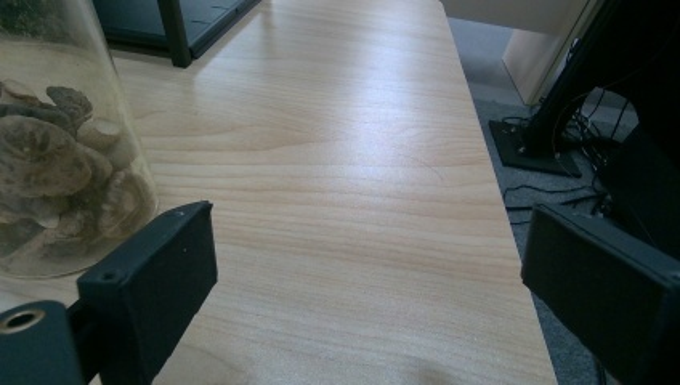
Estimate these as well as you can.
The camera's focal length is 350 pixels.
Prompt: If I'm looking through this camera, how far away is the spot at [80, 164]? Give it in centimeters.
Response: Its depth is about 11.1 cm.

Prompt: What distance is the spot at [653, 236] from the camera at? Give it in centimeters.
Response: I'd say 97.1 cm.

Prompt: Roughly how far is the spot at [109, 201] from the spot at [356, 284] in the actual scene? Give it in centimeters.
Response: That's roughly 9.6 cm.

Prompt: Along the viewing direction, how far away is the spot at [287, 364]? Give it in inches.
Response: It's 4.5 in away.

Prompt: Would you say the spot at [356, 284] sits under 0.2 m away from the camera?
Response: yes

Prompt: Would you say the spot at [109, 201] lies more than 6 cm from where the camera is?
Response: yes

